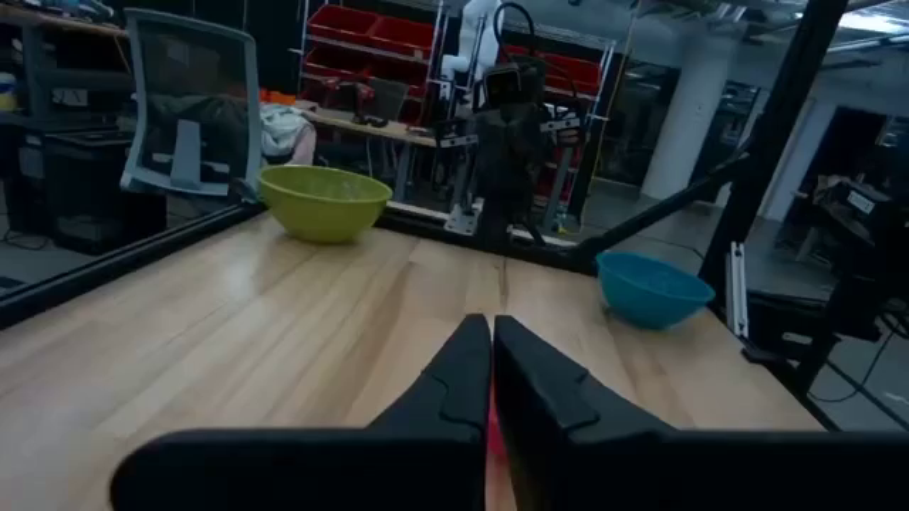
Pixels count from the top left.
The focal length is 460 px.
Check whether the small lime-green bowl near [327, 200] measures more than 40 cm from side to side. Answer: no
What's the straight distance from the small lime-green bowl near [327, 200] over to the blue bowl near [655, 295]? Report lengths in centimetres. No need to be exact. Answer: approx. 44 cm
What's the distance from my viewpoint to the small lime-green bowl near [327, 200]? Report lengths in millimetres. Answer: approx. 603 mm
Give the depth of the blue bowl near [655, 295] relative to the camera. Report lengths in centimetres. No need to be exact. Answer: approx. 57 cm
